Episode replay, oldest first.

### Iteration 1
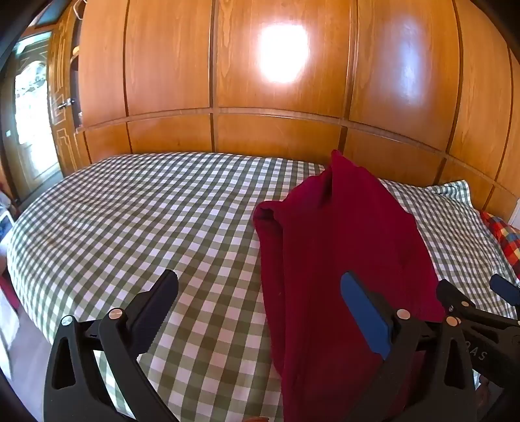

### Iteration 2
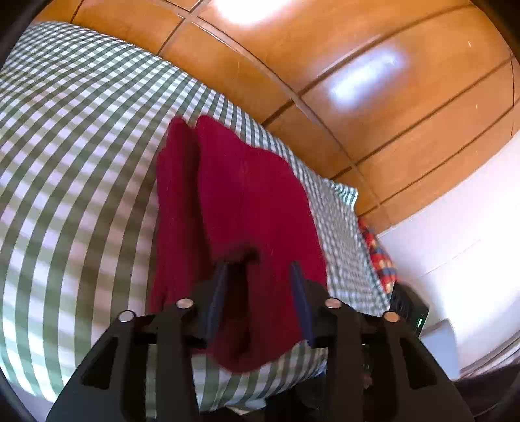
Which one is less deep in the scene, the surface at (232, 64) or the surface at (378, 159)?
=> the surface at (232, 64)
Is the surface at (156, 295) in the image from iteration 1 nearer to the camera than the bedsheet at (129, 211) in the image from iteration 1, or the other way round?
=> the surface at (156, 295) in the image from iteration 1
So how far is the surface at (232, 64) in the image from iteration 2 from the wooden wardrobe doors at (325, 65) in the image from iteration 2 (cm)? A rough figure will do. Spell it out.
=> twenty-six centimetres
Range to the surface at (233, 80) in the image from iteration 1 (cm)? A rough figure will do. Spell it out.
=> fifty-two centimetres
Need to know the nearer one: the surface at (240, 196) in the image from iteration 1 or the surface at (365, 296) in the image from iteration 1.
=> the surface at (365, 296) in the image from iteration 1
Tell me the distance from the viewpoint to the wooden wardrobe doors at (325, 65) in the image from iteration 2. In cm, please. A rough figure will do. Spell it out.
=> forty-three centimetres
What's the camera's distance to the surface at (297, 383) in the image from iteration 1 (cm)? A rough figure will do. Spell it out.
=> twelve centimetres
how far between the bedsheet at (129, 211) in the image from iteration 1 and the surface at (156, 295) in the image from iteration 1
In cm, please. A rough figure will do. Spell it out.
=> thirty-three centimetres
